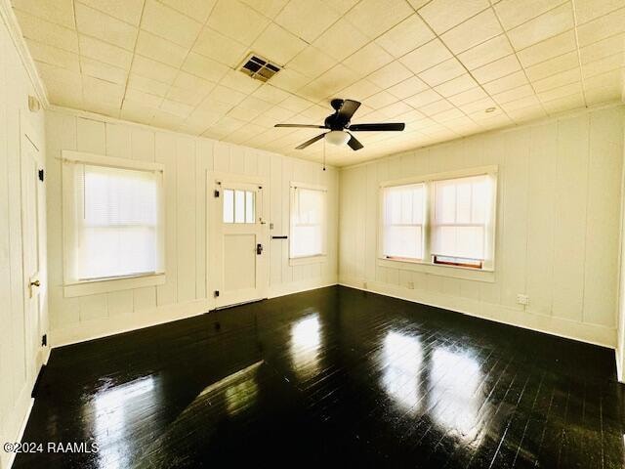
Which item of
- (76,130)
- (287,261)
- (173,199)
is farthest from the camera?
(287,261)

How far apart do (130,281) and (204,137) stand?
2308 mm

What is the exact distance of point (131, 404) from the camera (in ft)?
6.91

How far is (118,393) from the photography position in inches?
88.4

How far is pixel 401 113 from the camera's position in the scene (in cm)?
333

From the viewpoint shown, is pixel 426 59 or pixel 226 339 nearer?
pixel 426 59

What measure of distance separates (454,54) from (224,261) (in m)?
3.95

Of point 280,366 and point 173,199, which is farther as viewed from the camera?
point 173,199

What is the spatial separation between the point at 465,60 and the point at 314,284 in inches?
181

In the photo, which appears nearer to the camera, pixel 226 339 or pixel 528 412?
pixel 528 412

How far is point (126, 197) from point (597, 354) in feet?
18.9

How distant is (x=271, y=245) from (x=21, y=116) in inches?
141

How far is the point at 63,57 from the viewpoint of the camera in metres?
2.22

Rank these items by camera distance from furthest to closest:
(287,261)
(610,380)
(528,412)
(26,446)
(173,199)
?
1. (287,261)
2. (173,199)
3. (610,380)
4. (528,412)
5. (26,446)

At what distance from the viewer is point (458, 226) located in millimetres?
4359

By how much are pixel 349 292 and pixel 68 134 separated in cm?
489

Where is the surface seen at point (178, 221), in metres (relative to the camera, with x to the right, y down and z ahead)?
(-1.96, -0.19, 4.02)

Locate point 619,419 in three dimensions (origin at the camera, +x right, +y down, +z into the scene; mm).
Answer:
(2200, 1326, 1978)

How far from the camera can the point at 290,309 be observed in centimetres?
449

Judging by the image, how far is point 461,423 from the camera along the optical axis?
6.33ft

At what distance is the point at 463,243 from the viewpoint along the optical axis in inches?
170

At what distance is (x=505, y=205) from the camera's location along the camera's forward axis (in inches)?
154

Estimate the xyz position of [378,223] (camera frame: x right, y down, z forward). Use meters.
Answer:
(1.32, -0.23, 5.54)
